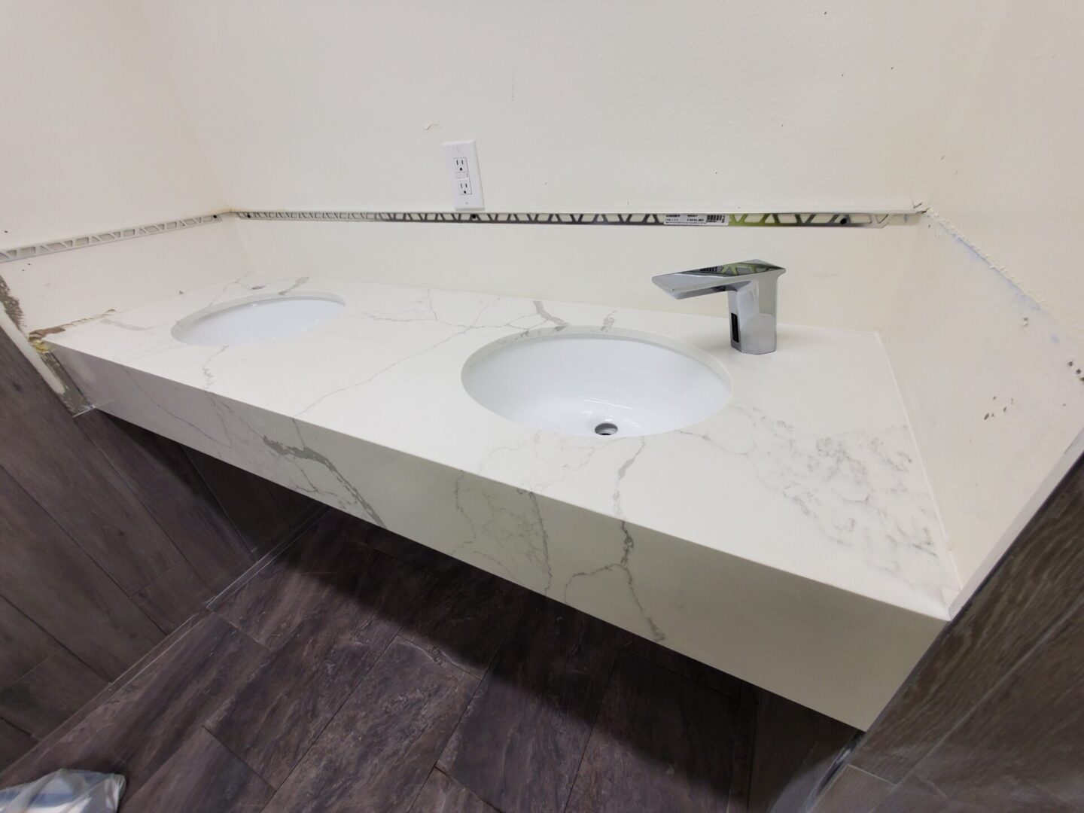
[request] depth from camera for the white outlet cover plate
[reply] Roughly 95.8 cm.
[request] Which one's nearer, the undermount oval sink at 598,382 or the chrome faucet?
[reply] The chrome faucet.
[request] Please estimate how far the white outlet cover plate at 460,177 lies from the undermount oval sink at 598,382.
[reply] Roughly 44.2 cm.
